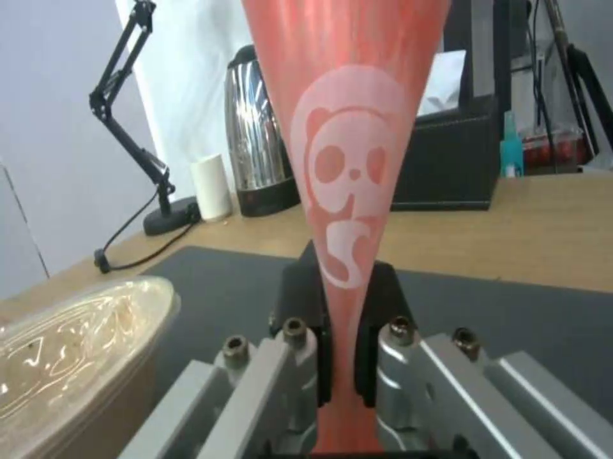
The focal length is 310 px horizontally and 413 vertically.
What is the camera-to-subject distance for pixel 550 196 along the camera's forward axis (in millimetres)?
389

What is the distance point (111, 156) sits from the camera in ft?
3.344

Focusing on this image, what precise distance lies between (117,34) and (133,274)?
768mm

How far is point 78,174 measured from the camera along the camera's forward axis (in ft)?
3.205

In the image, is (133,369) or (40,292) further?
(40,292)

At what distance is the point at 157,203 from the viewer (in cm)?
110.8

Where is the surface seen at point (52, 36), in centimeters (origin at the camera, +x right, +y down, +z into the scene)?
(-75.5, -43.3, 90.3)

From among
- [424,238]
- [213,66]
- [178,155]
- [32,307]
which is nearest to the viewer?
[424,238]

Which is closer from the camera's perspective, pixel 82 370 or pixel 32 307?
pixel 82 370

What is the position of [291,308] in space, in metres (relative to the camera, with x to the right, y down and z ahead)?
(-0.006, 0.020, 0.110)

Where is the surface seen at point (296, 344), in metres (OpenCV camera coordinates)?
(-0.004, 0.026, 0.096)

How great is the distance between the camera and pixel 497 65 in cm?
95.5

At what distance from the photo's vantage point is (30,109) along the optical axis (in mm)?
899

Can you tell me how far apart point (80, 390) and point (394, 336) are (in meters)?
0.255

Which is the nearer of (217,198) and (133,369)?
(133,369)

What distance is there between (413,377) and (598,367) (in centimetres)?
17.7

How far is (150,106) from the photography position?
1052mm

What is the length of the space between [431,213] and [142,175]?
3.276ft

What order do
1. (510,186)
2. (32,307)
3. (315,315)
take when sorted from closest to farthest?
(315,315), (510,186), (32,307)

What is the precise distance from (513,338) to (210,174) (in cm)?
55.9

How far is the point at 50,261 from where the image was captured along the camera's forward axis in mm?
962

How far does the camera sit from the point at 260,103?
57.4 cm

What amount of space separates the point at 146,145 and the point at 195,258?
718 mm
